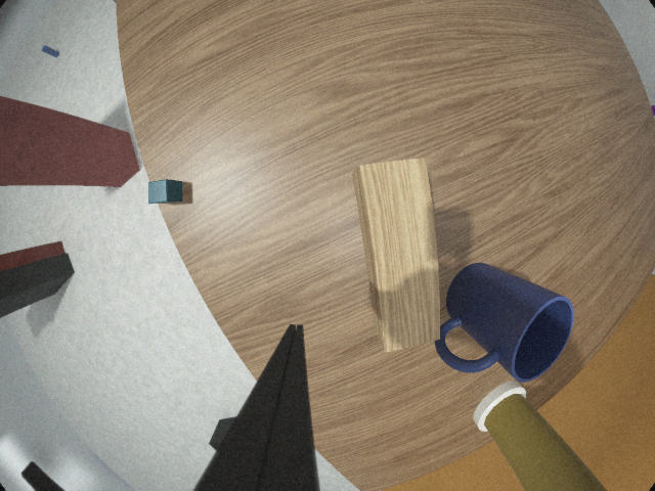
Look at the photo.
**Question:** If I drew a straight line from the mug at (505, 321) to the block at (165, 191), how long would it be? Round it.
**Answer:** 29 cm

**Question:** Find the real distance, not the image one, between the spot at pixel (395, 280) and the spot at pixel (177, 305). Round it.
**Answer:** 135 cm

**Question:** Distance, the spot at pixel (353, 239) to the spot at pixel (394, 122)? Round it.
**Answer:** 12 cm

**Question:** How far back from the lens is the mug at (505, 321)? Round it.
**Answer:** 14 cm

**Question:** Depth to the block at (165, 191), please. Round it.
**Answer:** 19 cm

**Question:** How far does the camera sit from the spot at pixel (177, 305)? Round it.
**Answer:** 117 cm

